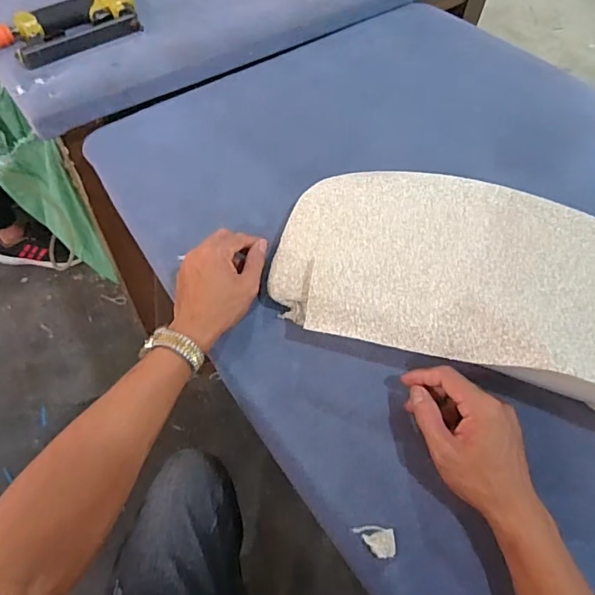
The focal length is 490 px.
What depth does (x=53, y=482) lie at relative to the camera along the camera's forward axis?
0.349 m

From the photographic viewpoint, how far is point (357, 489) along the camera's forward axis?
17.48 inches

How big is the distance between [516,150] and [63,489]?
0.656 m

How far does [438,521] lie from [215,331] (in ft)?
0.834

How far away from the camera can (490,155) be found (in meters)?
0.649

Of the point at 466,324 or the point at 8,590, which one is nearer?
the point at 8,590

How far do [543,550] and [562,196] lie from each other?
497mm

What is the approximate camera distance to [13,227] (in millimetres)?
1338

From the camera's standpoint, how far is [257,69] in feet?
2.411

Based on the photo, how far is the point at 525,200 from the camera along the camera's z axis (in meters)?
0.537

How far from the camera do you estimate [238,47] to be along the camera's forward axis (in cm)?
73.6

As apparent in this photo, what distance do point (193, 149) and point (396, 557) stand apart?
0.522m

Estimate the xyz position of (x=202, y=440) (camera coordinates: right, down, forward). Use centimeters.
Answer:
(-22.4, 32.7, 118.2)

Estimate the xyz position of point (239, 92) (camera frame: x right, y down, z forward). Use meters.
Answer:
(-0.088, -0.313, 0.704)

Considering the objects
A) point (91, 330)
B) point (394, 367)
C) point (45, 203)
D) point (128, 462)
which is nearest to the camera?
point (128, 462)

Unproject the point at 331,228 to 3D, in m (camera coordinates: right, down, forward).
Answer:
(0.036, -0.077, 0.519)

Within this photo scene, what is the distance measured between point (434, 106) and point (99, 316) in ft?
3.447

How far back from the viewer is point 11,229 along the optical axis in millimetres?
1337

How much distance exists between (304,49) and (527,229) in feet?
1.591

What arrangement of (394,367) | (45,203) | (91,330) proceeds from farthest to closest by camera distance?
(91,330) > (45,203) > (394,367)

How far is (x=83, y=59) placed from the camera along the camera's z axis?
679 millimetres

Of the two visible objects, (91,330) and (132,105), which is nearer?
(132,105)

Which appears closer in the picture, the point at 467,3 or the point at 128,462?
the point at 128,462
